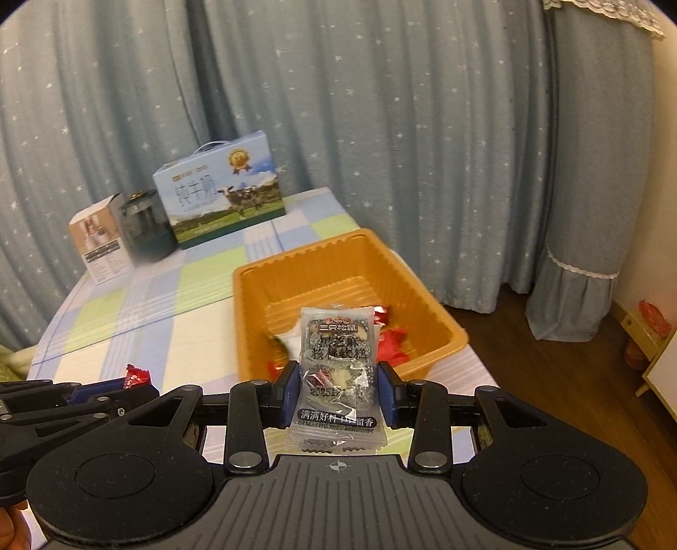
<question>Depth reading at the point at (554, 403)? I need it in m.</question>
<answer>0.969 m from the camera.</answer>
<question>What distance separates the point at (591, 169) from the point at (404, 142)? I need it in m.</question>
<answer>My estimate is 0.660 m.</answer>
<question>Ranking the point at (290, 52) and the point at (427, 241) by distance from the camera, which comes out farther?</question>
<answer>The point at (427, 241) is deeper.</answer>
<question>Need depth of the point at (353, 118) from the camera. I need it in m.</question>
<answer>The camera is 0.828 m from the point at (353, 118).</answer>
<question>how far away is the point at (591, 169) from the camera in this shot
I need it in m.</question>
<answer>That's 0.735 m.</answer>
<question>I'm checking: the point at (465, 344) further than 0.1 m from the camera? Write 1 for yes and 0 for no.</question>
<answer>1</answer>
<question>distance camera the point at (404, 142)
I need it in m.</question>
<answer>Its depth is about 0.957 m.</answer>
